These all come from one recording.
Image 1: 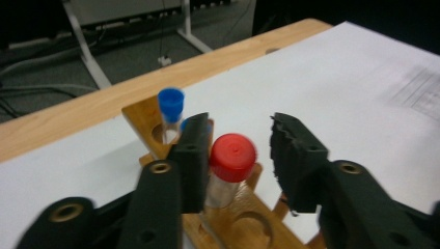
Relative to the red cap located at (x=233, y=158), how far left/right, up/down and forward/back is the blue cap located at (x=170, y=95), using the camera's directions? left 0.036 meters; up 0.032 meters; forward 0.044 meters
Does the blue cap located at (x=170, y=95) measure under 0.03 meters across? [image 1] yes
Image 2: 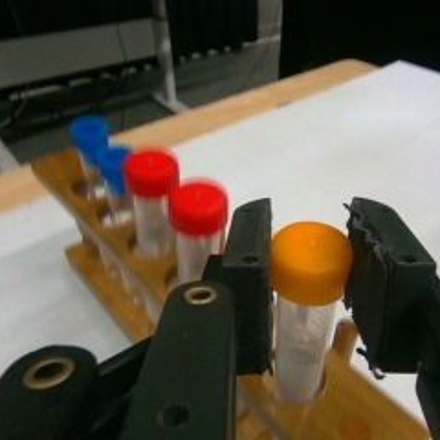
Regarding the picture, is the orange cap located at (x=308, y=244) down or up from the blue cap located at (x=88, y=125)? down
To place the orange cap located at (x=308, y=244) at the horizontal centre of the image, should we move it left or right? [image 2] left
